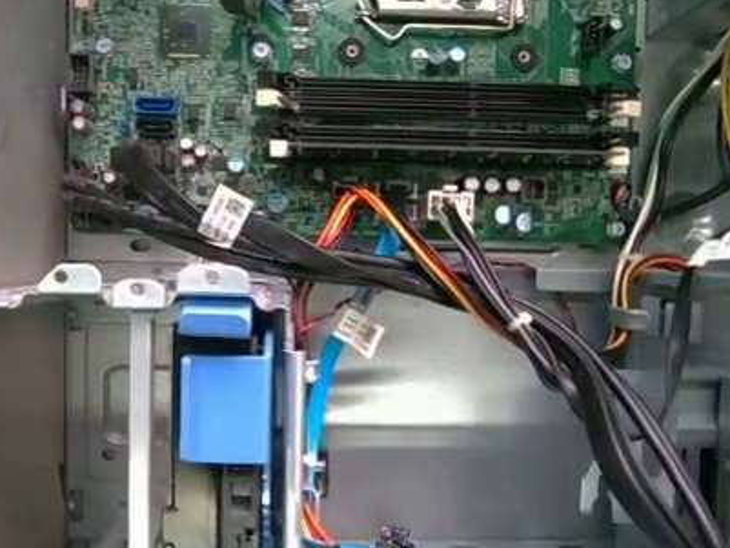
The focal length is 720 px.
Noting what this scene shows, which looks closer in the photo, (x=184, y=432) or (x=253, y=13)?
(x=184, y=432)

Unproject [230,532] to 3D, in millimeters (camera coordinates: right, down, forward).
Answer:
(-34, 65, 177)

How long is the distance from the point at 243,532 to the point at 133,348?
54 millimetres

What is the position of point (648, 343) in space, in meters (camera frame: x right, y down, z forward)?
(0.113, 0.028, 0.294)

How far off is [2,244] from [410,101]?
6.76 inches

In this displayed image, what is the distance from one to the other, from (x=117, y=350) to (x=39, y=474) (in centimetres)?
6.8

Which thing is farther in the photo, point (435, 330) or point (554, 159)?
point (435, 330)

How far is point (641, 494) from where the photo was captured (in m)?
0.22

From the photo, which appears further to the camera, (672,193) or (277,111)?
(672,193)

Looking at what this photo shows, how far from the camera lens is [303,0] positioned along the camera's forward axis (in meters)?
0.31

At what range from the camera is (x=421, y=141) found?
30.4 centimetres

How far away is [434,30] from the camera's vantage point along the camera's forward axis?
317mm

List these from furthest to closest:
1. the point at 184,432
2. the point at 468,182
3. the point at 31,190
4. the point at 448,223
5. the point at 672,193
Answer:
the point at 672,193, the point at 468,182, the point at 448,223, the point at 31,190, the point at 184,432

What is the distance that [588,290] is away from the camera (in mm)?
333

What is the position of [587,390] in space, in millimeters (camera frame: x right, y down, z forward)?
(76, 40, 252)

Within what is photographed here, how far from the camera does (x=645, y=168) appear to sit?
0.33 m

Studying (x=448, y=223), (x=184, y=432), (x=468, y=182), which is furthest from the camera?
(x=468, y=182)

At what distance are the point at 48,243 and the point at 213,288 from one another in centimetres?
14.2

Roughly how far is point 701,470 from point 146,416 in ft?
0.90

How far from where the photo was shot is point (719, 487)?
0.34 meters

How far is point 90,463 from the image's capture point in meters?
0.32

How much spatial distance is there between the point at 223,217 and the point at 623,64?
19.5cm

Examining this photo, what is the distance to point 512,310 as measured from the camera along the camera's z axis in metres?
0.27
